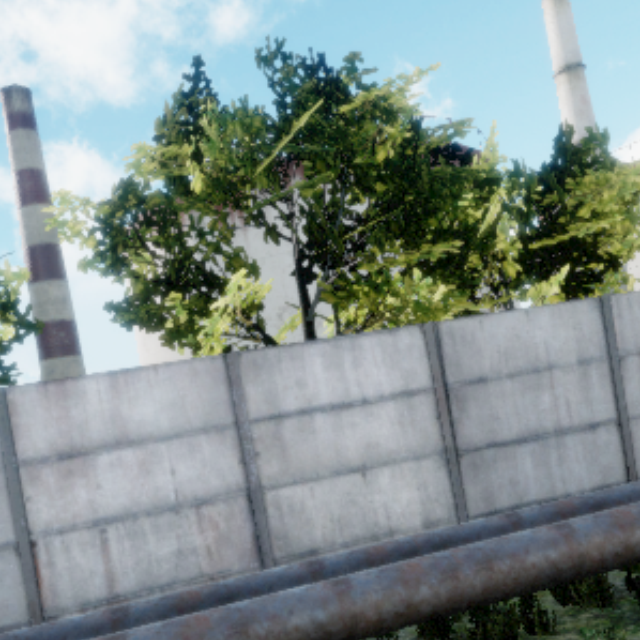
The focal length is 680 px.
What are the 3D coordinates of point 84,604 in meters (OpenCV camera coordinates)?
(-2.87, 3.46, 7.72)

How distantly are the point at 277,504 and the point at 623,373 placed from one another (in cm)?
575

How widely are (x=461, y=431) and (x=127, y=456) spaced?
4648mm

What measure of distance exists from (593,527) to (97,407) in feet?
18.7

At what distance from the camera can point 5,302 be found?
14242 mm

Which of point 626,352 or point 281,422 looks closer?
point 281,422

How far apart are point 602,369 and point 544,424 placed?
131cm

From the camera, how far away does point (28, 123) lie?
67.3m

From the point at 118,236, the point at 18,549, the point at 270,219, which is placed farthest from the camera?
the point at 270,219

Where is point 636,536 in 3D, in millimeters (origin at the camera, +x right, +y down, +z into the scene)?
(3088, 2171, 6922)

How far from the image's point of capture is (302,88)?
10.9 m

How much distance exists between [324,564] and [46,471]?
357 centimetres

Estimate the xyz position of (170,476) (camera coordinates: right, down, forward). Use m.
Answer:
(-1.92, 2.00, 8.36)

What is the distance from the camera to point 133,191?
10243 millimetres

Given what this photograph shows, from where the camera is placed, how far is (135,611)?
612cm

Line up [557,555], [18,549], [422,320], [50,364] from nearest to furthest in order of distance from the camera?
[557,555]
[18,549]
[422,320]
[50,364]

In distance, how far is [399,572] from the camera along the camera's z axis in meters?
6.13

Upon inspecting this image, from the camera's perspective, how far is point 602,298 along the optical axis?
10.9 metres

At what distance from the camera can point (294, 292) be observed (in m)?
78.6

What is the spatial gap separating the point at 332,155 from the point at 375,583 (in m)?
6.87

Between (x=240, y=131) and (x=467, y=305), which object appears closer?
(x=240, y=131)

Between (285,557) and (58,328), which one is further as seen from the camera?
(58,328)

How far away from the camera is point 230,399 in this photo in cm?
881
